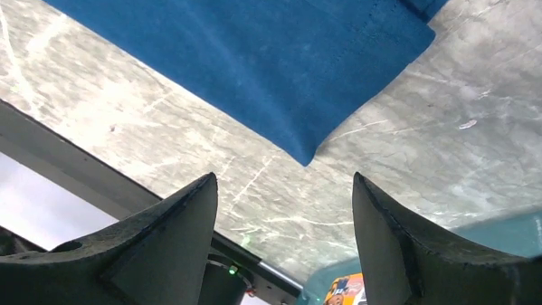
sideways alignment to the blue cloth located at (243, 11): 2.0 cm left
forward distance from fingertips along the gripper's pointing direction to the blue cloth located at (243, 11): 7.3 cm
